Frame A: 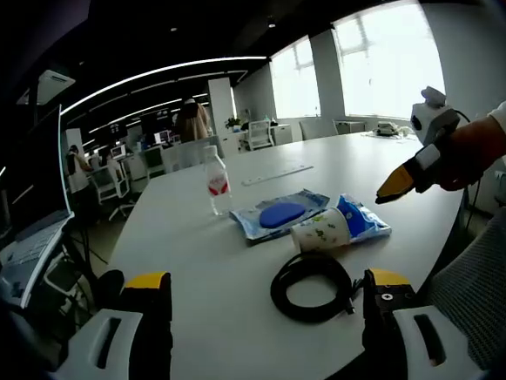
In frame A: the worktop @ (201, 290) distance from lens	0.25 m
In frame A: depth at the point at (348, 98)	2.48 m
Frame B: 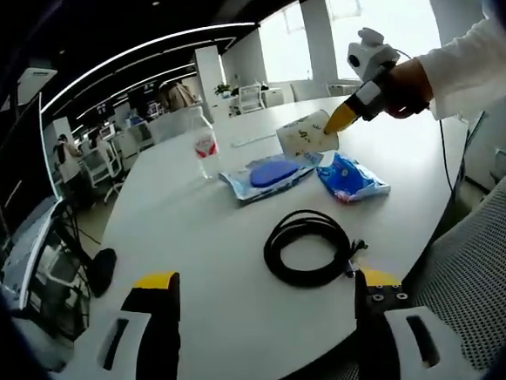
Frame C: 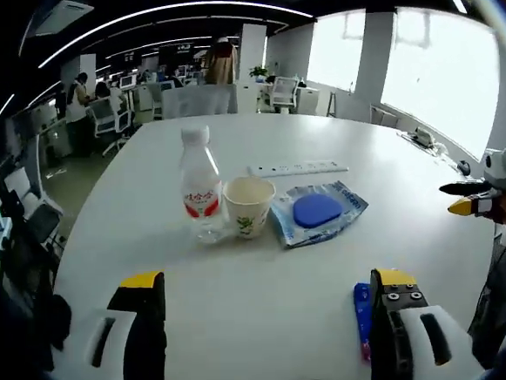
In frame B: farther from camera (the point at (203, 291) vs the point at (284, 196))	the point at (284, 196)
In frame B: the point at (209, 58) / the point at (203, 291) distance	6.27 m
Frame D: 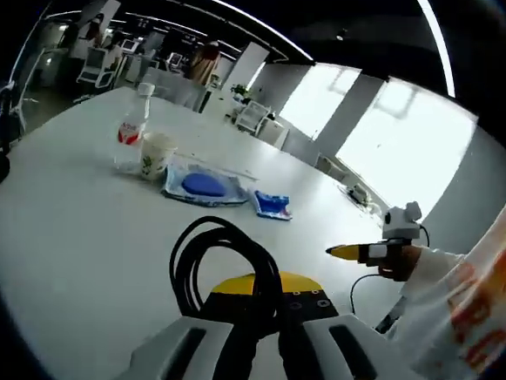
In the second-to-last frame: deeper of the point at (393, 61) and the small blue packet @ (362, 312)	the point at (393, 61)
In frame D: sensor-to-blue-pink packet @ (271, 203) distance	0.50 m
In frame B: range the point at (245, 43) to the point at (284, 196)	5.83 m
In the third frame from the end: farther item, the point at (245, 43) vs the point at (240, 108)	the point at (245, 43)
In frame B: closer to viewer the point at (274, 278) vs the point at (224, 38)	the point at (274, 278)
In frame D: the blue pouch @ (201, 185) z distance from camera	0.41 m
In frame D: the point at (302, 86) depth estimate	3.99 m
